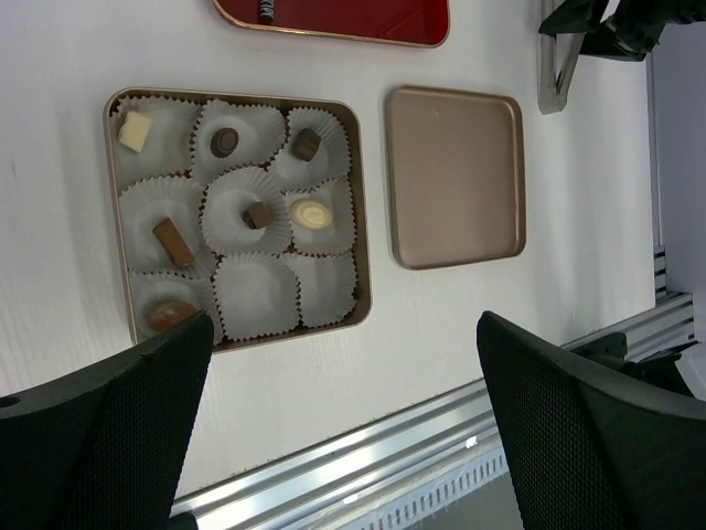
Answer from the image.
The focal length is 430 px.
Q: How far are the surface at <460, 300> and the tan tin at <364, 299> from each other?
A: 157 mm
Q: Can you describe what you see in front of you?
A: I see a white table with an open box of assorted chocolates in paper cups, an empty tan tray or lid beside it, and part of a red tray at the top, with my dark gripper fingers at the bottom.
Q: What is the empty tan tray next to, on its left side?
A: The box of chocolates
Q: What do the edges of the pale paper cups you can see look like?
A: They are pleated, with a zigzag, ruffled edge.
